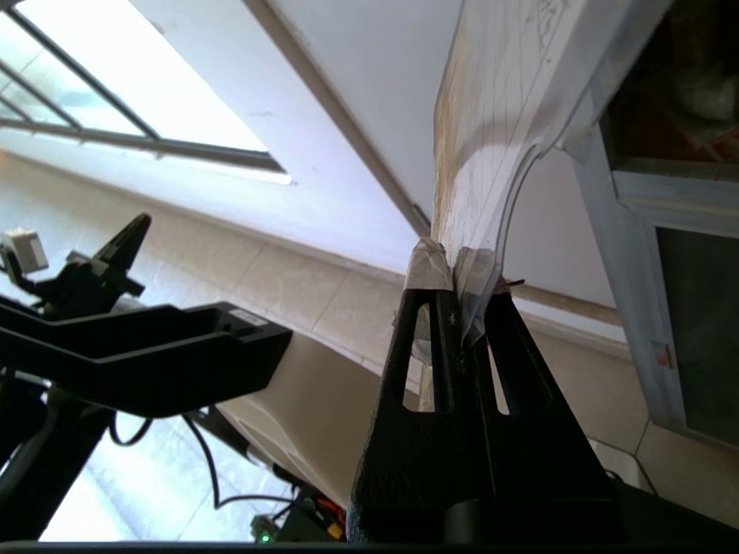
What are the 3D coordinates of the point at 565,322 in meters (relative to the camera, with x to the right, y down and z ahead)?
(0.534, 0.125, 1.331)

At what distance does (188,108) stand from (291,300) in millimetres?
853

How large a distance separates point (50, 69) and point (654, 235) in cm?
270.6

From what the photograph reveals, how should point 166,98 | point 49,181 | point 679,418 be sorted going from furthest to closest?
point 49,181
point 166,98
point 679,418

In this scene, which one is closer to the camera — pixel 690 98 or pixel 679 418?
pixel 690 98

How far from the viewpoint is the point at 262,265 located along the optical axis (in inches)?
97.06

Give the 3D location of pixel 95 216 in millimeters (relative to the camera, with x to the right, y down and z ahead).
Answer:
(-1866, -414, 3616)

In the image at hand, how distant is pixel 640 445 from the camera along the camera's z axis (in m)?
1.176

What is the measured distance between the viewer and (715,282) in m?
0.510

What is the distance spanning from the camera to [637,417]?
120.8cm

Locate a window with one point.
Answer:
[107, 85]

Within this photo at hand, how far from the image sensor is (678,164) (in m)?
0.427

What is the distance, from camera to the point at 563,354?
139.5 cm

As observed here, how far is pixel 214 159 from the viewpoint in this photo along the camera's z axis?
1982mm

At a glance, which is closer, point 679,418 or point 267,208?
point 679,418

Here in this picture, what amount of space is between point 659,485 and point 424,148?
933mm

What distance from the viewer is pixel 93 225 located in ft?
11.717

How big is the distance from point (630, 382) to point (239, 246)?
198.7cm

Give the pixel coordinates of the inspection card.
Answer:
[506, 101]
